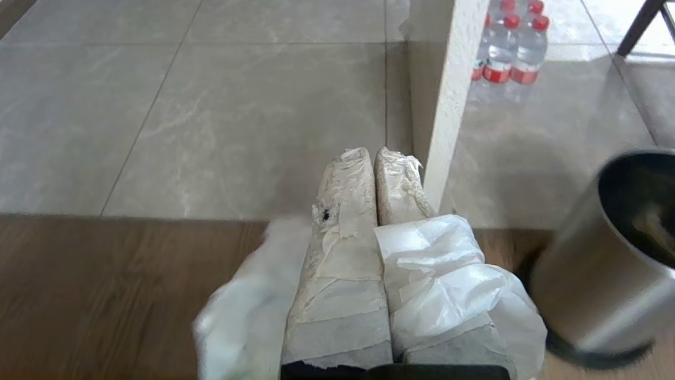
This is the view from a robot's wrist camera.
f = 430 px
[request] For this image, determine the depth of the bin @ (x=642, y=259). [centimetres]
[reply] 47.8
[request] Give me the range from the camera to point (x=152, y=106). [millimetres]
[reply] 1112
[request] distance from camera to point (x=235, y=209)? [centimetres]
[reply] 90.4
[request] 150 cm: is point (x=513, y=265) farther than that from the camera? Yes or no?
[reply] no
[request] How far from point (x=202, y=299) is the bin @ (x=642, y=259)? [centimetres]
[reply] 68.5
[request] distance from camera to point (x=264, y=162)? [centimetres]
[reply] 98.0
